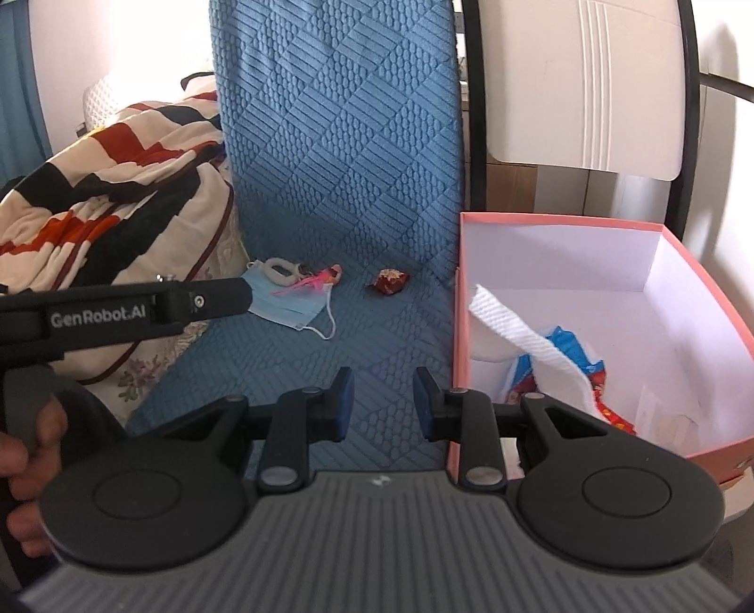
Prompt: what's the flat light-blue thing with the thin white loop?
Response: a face mask

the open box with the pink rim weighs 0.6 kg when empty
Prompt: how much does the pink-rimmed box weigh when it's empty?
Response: 0.6 kg

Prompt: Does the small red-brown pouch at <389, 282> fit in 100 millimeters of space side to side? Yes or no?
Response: Yes

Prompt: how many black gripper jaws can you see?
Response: two

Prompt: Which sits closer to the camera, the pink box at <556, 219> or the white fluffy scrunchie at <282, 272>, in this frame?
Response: The pink box

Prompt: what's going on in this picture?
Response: a black gripper faces a blue quilted surface with a few small items on it, next to an open pink-rimmed box with wrappers inside and a striped blanket on the left.

